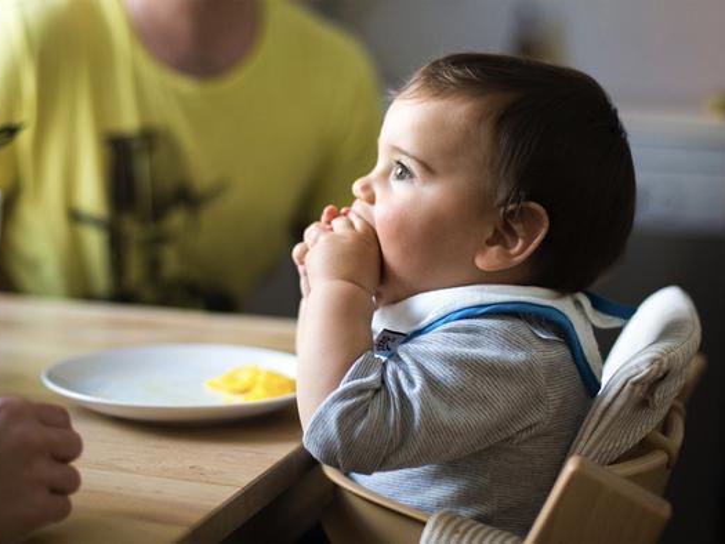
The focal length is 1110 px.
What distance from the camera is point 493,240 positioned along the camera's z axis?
36.2 inches

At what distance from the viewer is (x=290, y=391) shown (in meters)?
1.06

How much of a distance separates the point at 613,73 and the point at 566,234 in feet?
8.26

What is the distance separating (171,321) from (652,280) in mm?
1691

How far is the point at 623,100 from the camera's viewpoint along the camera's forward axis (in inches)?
129

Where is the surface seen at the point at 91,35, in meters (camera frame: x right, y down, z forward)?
(-0.44, -0.39, 1.82)

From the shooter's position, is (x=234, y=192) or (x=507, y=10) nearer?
(x=234, y=192)

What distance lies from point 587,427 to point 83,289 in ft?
4.00

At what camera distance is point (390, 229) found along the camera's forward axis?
93 centimetres

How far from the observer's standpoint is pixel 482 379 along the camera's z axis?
822 millimetres

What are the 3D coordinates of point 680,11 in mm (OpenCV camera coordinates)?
(916, -751, 3210)

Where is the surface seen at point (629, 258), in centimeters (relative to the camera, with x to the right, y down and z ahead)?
(67, -3, 279)

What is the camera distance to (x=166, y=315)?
146 centimetres

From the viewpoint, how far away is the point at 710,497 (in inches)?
105

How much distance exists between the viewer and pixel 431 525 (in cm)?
78

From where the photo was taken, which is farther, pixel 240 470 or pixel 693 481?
pixel 693 481

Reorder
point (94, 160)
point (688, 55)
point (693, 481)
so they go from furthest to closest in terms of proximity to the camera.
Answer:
point (688, 55)
point (693, 481)
point (94, 160)

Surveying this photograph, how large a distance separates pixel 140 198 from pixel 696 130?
1466 millimetres

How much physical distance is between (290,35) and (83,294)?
58cm

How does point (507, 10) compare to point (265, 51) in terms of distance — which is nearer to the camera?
point (265, 51)

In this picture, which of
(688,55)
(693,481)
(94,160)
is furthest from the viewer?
(688,55)

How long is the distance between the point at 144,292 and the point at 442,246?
1.04 metres

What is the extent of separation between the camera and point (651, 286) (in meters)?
2.82
